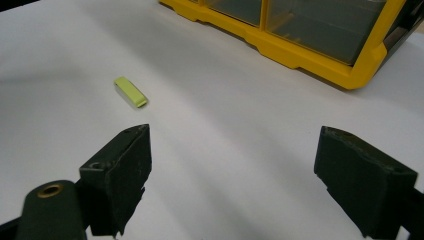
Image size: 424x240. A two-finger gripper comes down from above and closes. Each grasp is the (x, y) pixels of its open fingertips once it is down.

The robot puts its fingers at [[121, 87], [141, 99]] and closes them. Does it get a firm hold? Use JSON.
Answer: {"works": false, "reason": "too_narrow"}

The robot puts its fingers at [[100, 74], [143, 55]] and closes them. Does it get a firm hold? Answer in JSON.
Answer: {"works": false, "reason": "misses"}

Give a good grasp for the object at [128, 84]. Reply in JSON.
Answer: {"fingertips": [[117, 102], [144, 85]]}

